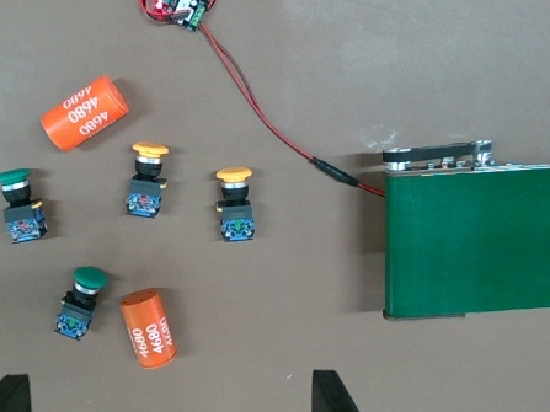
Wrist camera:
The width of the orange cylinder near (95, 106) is 0.046m.
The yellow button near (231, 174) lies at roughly 0.511m from the camera.
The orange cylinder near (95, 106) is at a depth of 0.484m.
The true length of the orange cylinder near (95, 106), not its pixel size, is 0.084m.
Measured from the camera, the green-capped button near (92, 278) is 0.542m away.
